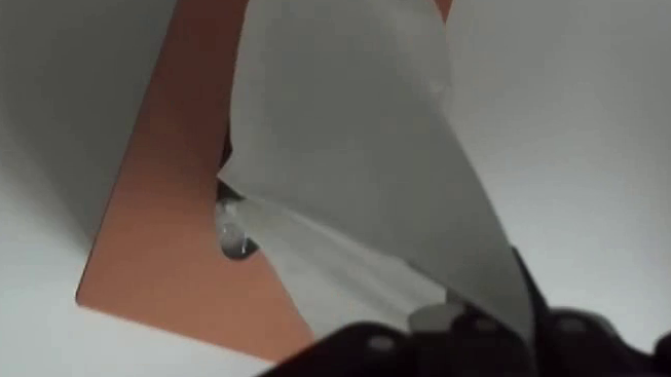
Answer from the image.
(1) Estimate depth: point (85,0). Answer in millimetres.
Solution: 444
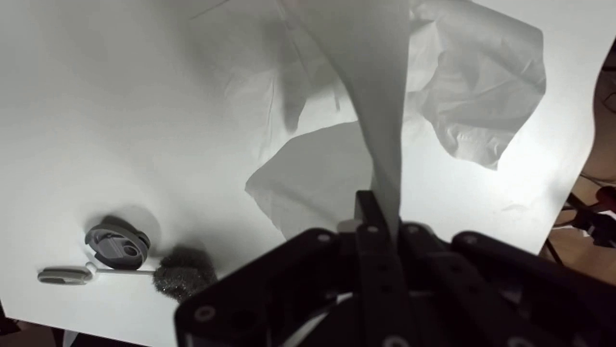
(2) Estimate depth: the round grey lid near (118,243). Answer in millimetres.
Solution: 505
